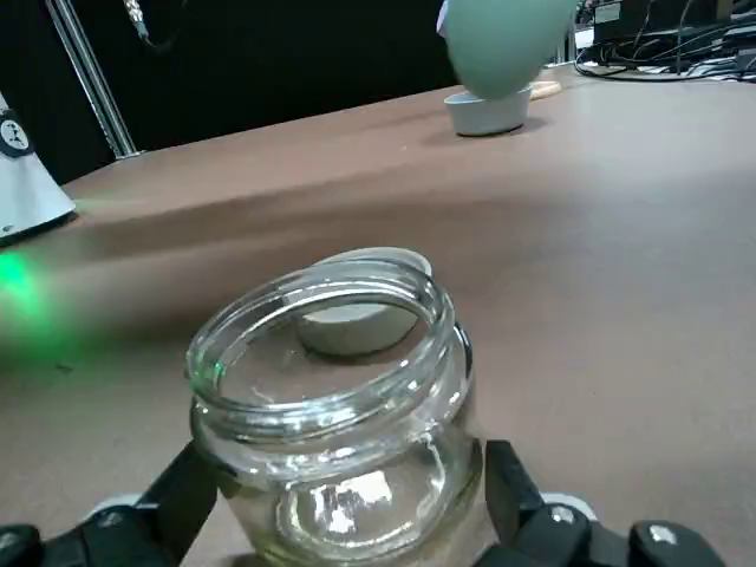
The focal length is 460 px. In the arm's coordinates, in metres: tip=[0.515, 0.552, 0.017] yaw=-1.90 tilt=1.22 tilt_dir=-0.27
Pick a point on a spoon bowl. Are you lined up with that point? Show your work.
Spoon bowl: pixel (508, 46)
Going straight down, the gripper lands at: (364, 478)
Gap right in the picture ≈ 0.136 m
Gap up in the picture ≈ 0.310 m
Picture right, in the arm's axes = (cos(yaw), sin(yaw)) = (cos(-1.90), sin(-1.90)) = (-0.323, -0.946)
Picture up, in the arm's axes = (-sin(yaw), cos(yaw)) = (0.946, -0.323)
Move = gap right × picture right + gap up × picture up = 0.136 × (-0.323, -0.946) + 0.310 × (0.946, -0.323) = (0.249, -0.229) m
Target = tip + move = (0.515, 0.552) + (0.249, -0.229) = (0.764, 0.323) m
Distance to move = √(0.249² + (-0.229)²) = 0.338 m
Lined up (within 0.02 m)? 0.338 ≥ 0.02, so no
